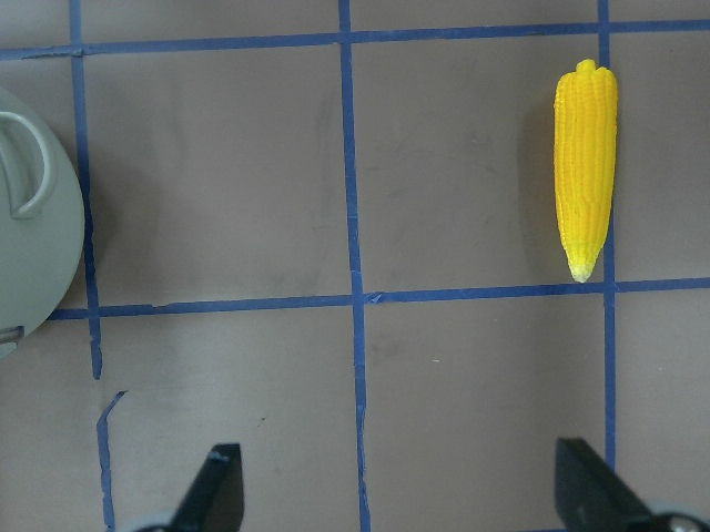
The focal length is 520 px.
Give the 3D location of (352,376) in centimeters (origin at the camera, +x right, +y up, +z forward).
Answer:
(-0.4, -10.2, 48.3)

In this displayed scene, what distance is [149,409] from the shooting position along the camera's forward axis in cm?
48.3

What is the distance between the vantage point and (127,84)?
0.46 m

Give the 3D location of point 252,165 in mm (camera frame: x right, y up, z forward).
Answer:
(-94, 93, 466)

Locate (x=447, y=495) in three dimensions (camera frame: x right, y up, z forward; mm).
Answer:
(88, -219, 494)

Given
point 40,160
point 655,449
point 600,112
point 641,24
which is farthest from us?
point 655,449

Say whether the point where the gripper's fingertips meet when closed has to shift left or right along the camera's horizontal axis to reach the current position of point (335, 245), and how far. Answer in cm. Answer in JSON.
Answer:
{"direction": "left", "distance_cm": 3.1}

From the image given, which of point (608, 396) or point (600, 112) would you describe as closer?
point (600, 112)

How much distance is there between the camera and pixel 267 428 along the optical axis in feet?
1.59

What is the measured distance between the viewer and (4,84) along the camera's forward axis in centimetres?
45.6

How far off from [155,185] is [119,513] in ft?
1.03

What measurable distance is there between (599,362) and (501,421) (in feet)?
0.35

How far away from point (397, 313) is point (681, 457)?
0.31 m

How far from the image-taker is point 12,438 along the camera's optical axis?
0.48 meters

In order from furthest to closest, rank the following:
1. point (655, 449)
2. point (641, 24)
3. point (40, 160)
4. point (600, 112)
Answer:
point (655, 449)
point (641, 24)
point (600, 112)
point (40, 160)

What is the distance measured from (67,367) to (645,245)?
0.55 meters

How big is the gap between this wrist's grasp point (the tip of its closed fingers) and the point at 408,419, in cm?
34.0

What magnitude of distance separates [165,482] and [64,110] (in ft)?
1.17

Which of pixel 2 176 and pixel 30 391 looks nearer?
pixel 2 176

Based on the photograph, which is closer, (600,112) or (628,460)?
(600,112)

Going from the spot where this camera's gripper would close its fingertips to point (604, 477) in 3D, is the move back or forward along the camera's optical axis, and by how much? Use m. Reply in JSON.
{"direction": "back", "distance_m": 0.039}

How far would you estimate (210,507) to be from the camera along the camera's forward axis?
11.5 cm

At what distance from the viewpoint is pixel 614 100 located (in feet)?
1.40

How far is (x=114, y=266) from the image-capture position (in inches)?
18.55

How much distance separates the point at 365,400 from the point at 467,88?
30.2 centimetres

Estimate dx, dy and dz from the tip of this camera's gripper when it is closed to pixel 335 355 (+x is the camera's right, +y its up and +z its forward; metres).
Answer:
(-0.032, -0.024, 0.321)

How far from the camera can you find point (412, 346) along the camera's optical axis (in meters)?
0.48
